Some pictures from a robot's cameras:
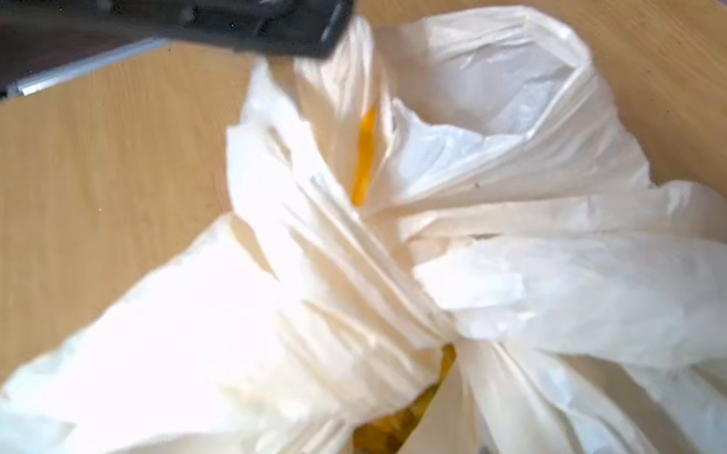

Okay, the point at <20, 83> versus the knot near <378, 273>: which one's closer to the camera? That's the knot near <378, 273>.
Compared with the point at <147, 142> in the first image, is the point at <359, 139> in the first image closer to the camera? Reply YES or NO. YES
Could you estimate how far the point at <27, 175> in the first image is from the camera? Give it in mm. The camera is 453 millimetres from the point at <27, 175> in the first image.
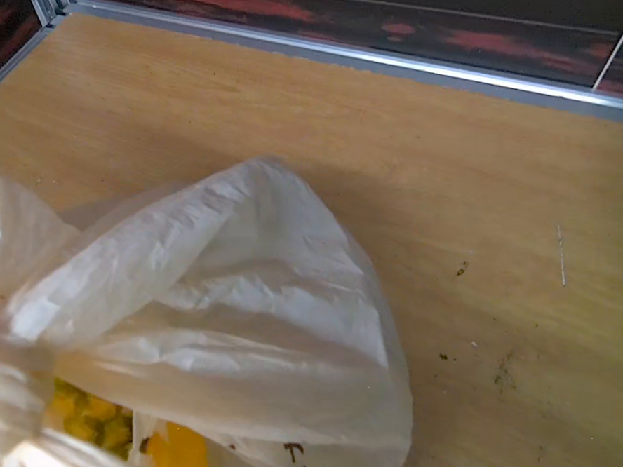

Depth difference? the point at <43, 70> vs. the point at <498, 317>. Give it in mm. It's 186 millimetres deeper.
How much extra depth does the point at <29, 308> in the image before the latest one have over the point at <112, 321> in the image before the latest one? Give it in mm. Something like 260 millimetres.
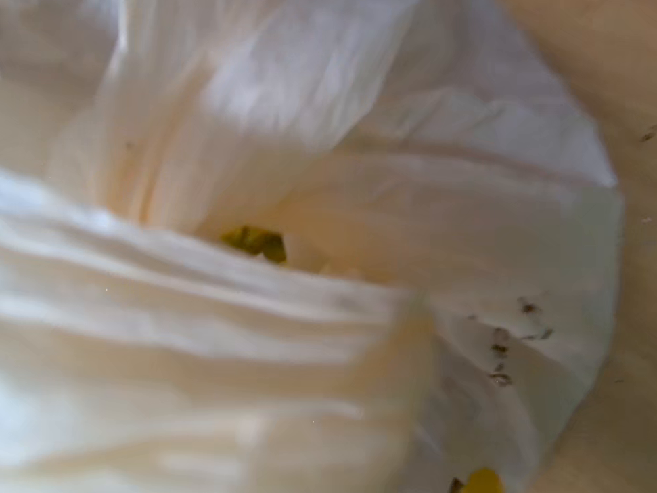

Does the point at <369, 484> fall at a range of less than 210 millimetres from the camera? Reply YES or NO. YES
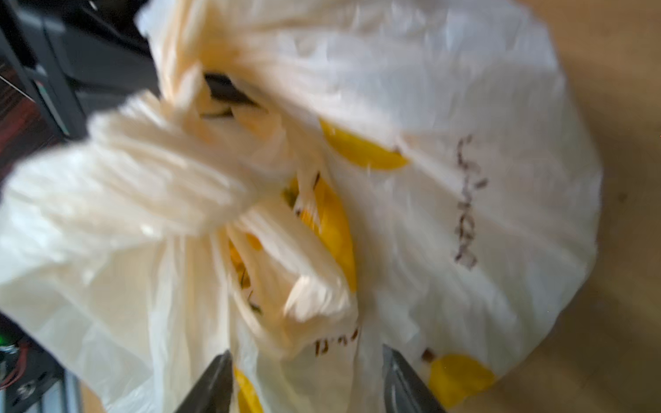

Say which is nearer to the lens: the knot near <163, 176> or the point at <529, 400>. Should be the knot near <163, 176>.
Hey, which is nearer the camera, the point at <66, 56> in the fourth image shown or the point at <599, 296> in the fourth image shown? It's the point at <66, 56> in the fourth image shown.
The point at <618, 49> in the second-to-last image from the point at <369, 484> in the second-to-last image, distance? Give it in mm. It's about 339 millimetres.
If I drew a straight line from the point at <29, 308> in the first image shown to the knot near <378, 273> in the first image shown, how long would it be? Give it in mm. About 348 millimetres apart.
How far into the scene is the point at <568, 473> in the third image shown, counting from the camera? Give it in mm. I'd estimate 224 millimetres.
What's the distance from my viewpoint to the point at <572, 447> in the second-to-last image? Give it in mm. The depth is 228 millimetres.
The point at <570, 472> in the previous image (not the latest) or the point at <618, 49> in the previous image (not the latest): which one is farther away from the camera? My answer is the point at <618, 49> in the previous image (not the latest).
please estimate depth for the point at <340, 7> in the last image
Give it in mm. I'd estimate 101 millimetres.
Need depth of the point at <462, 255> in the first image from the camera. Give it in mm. 125 millimetres, roughly.
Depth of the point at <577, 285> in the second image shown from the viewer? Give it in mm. It's 387 millimetres away.
